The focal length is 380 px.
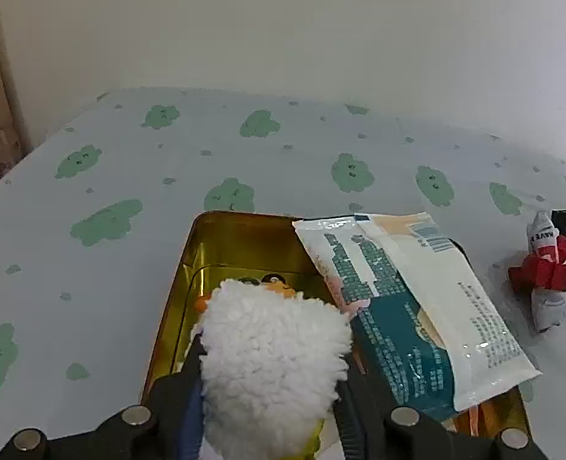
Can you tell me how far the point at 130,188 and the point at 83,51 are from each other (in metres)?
0.34

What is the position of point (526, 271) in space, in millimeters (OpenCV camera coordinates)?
(175, 28, 226)

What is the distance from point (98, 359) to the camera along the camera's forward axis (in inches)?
7.55

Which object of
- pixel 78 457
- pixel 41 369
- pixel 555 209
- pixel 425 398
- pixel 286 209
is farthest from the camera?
pixel 555 209

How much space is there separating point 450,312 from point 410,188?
229mm

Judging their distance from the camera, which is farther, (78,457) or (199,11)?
(199,11)

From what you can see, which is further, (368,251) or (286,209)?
(286,209)

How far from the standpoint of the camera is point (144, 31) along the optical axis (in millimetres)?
460

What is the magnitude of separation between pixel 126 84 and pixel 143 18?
0.376 feet

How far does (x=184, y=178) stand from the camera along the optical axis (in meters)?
0.34

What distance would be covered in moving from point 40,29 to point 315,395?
2.178ft

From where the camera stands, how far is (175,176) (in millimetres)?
345

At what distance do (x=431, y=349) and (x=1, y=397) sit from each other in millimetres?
234

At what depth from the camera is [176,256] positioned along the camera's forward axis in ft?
0.88

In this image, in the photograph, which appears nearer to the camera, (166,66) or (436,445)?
(436,445)

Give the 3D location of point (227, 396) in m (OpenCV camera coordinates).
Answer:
(-0.015, 0.045, 0.093)

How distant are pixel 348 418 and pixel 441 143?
44.6cm

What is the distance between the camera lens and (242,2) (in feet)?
1.39

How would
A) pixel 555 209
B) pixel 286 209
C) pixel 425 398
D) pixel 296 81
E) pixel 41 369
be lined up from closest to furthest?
pixel 425 398, pixel 41 369, pixel 286 209, pixel 555 209, pixel 296 81

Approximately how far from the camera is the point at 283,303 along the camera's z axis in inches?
4.61

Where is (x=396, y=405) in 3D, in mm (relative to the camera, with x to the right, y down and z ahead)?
(28, 42, 80)

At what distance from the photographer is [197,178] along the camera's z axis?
34.5cm

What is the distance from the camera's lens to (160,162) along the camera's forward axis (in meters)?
0.36
